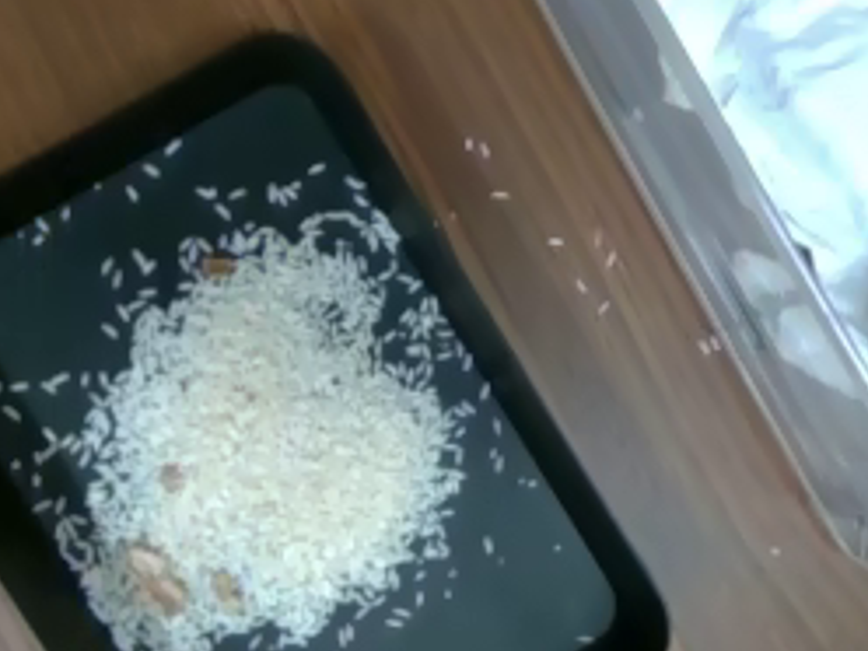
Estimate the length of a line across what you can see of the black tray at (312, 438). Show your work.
Real size ~ 20.0 cm
Edges: (30, 621), (492, 323)
Apparent size = sqrt((492 - 30)**2 + (621 - 323)**2) = 550 px
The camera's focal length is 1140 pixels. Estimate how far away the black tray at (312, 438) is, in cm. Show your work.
Distance from the camera = focal length * real size / apparent size = 1140 * 20.0 / 550 = 41.5 cm
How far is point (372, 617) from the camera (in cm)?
43.0
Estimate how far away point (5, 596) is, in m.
0.41
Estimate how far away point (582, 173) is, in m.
0.45
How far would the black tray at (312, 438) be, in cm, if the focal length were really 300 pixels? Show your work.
Distance from the camera = focal length * real size / apparent size = 300 * 20.0 / 550 = 10.9 cm
